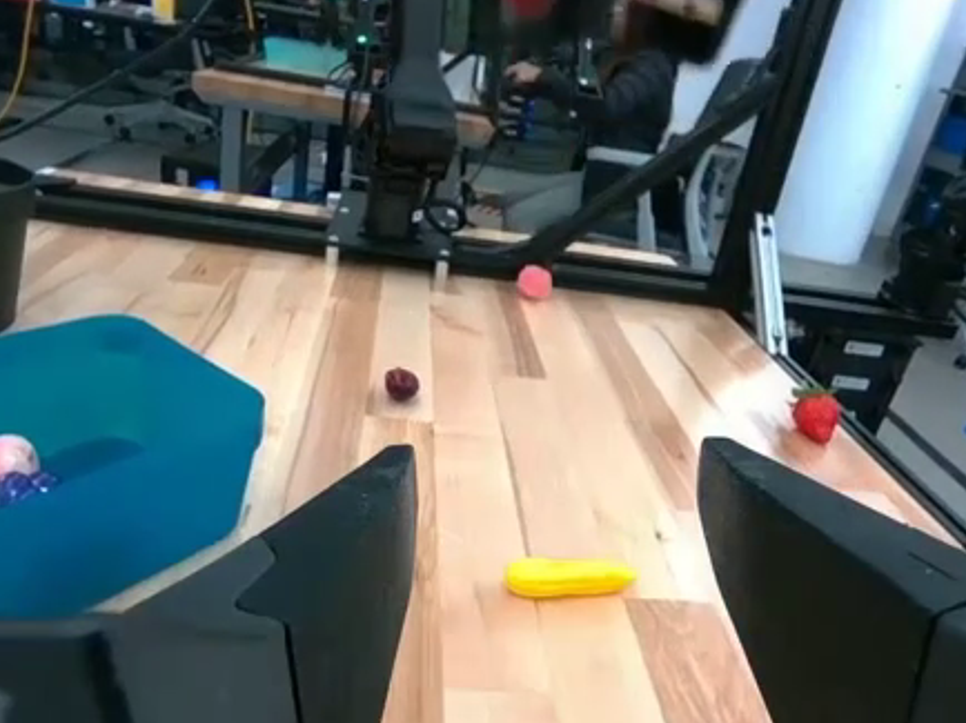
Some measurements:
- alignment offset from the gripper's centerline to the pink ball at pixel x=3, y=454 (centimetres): 22.8 left / 9.9 down
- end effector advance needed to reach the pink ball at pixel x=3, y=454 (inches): 7.3
